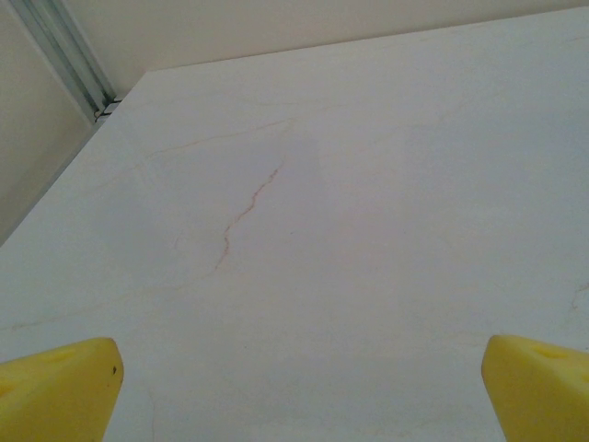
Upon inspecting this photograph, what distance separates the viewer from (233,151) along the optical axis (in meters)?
0.298

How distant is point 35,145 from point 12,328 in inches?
10.09

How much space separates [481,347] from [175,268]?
170mm

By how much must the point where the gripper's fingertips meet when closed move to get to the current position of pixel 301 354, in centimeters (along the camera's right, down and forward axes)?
(0.1, 2.8, 7.6)

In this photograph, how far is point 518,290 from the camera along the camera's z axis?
0.170 metres

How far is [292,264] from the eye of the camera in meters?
0.207

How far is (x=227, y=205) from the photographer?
0.828 feet

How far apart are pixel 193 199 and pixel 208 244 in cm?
5.0

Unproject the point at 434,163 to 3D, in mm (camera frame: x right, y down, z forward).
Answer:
(94, -38, 243)

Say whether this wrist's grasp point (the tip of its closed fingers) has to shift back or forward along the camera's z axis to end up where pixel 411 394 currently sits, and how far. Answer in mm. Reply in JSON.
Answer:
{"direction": "forward", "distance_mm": 55}

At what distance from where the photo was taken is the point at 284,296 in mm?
193

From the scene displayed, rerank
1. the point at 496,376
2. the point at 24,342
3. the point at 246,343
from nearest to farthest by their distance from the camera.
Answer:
the point at 496,376
the point at 246,343
the point at 24,342

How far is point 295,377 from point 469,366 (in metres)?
0.075

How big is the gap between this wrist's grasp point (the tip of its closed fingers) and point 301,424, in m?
0.074

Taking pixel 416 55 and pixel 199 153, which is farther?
pixel 416 55

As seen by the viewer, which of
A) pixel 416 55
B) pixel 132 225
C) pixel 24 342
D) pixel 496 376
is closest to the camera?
pixel 496 376

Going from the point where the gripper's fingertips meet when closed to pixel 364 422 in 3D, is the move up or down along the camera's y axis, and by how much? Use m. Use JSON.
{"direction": "down", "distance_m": 0.046}

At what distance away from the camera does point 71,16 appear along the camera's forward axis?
1.359ft

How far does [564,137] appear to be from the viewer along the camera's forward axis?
0.237m

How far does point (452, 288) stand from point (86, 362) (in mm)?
158

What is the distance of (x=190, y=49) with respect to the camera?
43.3 centimetres

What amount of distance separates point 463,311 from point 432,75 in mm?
236

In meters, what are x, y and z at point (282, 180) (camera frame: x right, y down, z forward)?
(-0.009, -0.029, 0.260)

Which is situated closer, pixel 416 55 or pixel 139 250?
pixel 139 250

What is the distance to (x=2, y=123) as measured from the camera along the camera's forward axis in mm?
355

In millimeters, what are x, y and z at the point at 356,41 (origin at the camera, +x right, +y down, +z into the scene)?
(69, -200, 403)

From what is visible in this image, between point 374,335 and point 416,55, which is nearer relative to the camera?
point 374,335
